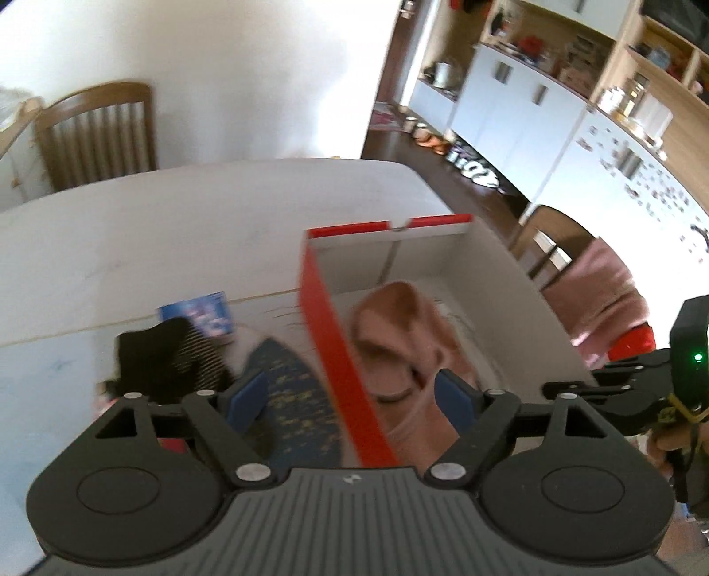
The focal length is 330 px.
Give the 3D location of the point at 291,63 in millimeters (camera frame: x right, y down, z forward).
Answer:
(-209, -806, 935)

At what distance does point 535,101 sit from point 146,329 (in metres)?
2.23

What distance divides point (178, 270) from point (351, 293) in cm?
21.4

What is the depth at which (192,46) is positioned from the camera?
73.5 cm

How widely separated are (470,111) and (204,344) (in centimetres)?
250.5

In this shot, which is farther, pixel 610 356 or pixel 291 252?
pixel 610 356

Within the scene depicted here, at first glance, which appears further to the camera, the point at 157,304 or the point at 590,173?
the point at 590,173

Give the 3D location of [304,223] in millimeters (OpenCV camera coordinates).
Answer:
(-66, -100, 456)

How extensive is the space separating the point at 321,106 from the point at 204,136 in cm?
45.8

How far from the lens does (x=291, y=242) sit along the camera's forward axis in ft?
1.41

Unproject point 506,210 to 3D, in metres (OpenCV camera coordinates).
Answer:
(1.083, -0.586, 2.074)

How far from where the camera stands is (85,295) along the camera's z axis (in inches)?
12.20

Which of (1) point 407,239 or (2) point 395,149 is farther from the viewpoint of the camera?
(2) point 395,149

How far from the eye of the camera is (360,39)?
3.067 feet

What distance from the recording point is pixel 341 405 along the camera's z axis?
0.942ft

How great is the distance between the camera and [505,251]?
1.093 ft

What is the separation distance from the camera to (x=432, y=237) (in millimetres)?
359

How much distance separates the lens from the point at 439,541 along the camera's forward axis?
0.131 feet

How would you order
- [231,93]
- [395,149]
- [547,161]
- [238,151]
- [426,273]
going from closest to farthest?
[426,273], [231,93], [238,151], [547,161], [395,149]

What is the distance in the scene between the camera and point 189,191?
45.2 cm

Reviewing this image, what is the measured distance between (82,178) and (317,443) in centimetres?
121.2

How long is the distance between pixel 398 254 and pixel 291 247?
0.475 feet

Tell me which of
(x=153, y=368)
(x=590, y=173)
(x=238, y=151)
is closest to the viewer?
(x=153, y=368)
